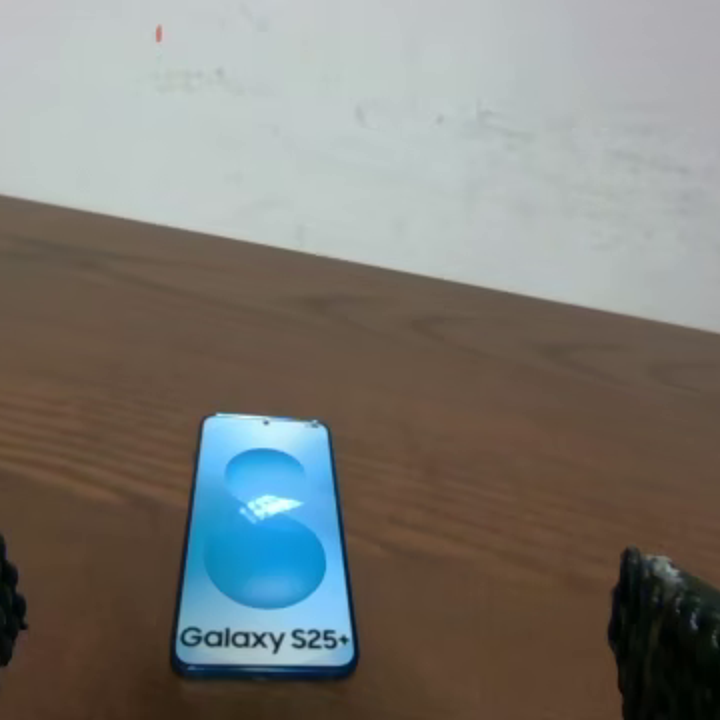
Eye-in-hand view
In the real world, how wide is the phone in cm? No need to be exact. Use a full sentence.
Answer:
A grasp on the phone requires a jaw opening of about 7 cm.
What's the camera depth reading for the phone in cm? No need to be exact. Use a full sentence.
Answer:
The camera sees the phone at a depth of 27 cm.
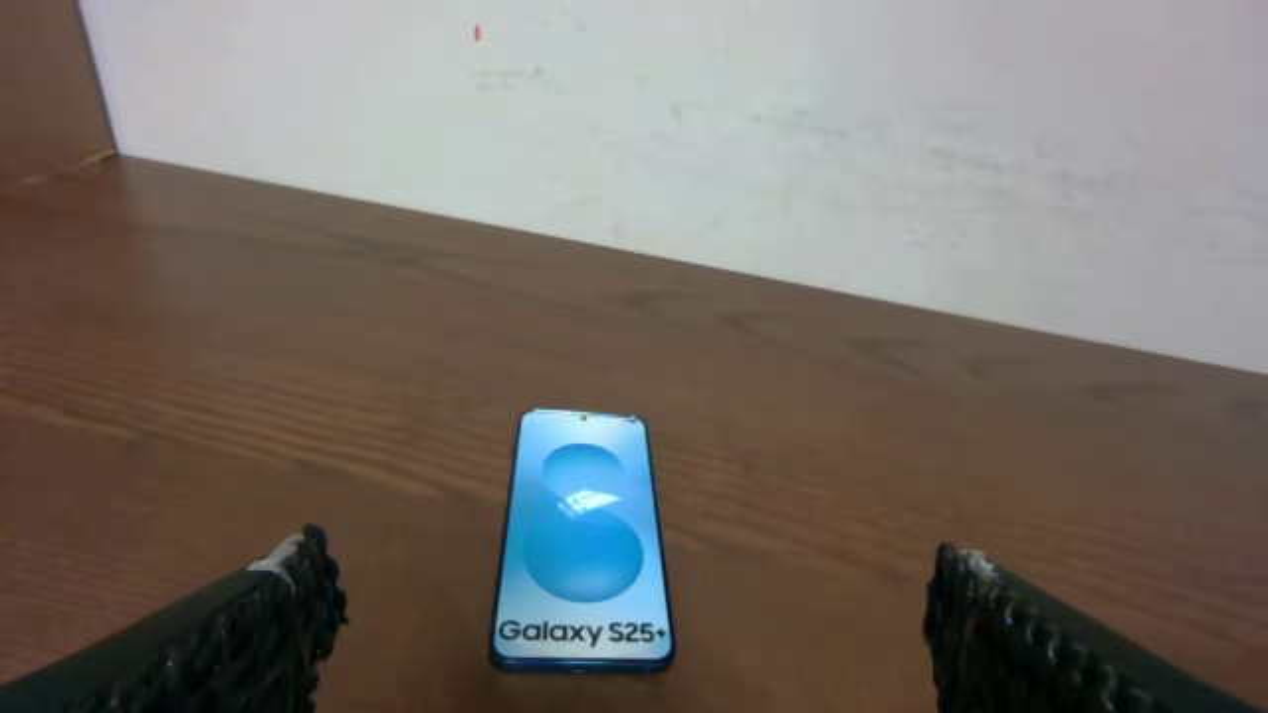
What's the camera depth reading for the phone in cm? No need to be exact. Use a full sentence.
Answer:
The camera sees the phone at a depth of 27 cm.
